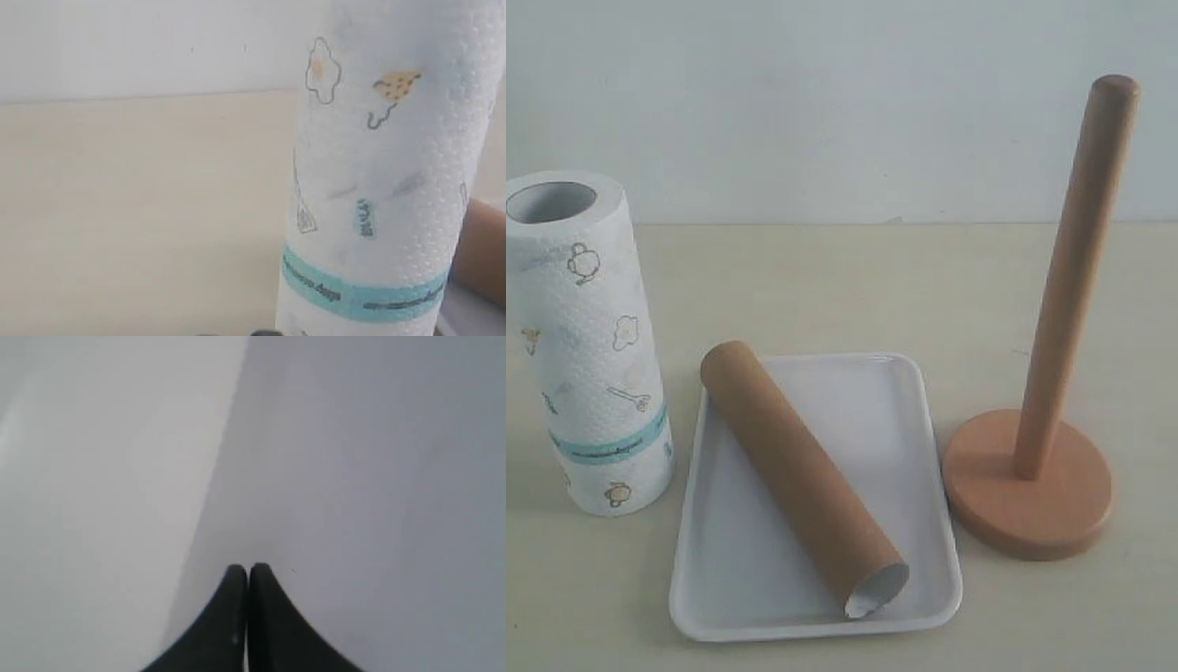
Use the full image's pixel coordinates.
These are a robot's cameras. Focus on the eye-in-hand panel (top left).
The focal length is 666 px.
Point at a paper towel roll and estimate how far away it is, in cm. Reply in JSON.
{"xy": [402, 185], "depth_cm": 26.8}
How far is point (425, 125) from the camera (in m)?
0.254
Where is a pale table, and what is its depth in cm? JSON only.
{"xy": [8, 249], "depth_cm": 45.0}
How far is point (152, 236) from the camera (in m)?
0.466
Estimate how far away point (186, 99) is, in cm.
66.8
